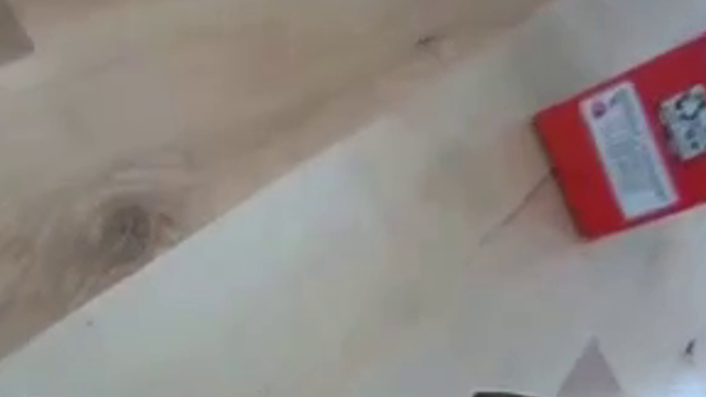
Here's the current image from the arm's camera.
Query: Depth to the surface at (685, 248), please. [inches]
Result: about 12 inches
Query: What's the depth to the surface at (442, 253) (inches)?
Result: about 8 inches
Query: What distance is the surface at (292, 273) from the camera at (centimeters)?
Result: about 17 centimeters
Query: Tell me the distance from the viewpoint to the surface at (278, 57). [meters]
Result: about 0.19 meters
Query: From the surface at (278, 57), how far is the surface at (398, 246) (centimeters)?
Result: about 5 centimeters
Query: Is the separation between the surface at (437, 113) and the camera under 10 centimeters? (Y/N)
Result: N
